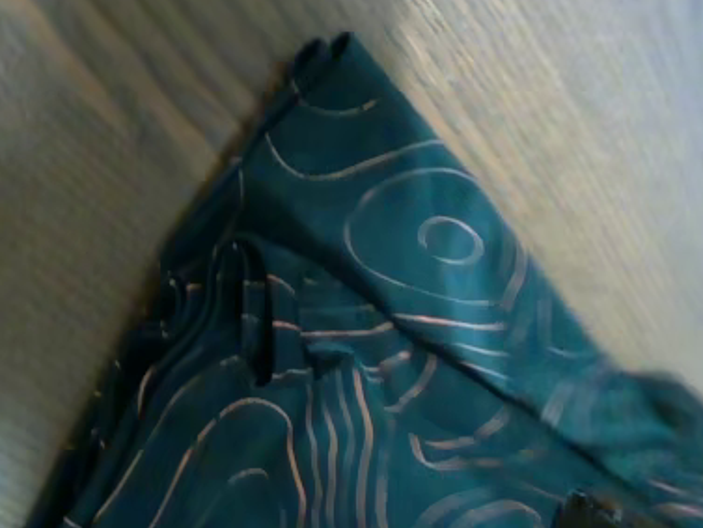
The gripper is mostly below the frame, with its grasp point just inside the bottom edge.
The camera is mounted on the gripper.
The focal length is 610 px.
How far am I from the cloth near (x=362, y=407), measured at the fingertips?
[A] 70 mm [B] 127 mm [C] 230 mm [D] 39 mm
[B] 127 mm
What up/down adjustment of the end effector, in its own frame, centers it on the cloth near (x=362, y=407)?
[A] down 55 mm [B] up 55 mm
[A] down 55 mm
